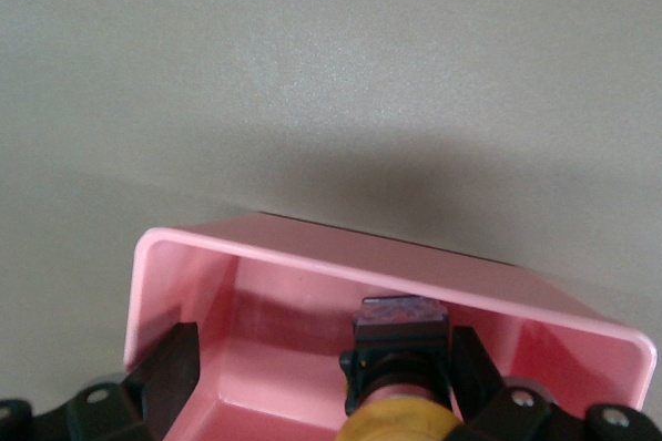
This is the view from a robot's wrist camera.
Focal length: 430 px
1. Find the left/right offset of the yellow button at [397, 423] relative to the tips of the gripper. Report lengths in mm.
It comes to 21 millimetres right.
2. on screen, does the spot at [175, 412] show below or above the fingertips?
The spot at [175, 412] appears below the fingertips in the picture.
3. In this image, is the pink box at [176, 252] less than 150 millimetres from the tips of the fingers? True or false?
True
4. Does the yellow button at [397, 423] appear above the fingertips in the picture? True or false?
False.
